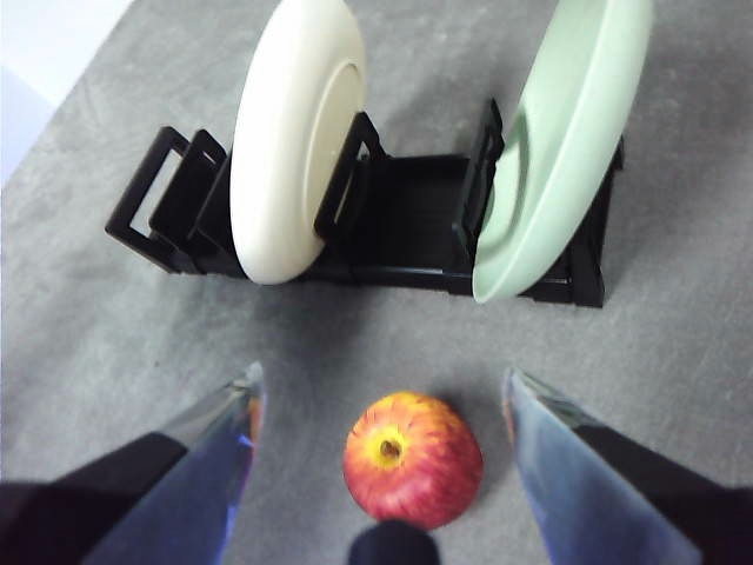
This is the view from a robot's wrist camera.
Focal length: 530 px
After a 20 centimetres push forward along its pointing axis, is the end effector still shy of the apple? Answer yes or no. No.
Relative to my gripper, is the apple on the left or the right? Right.
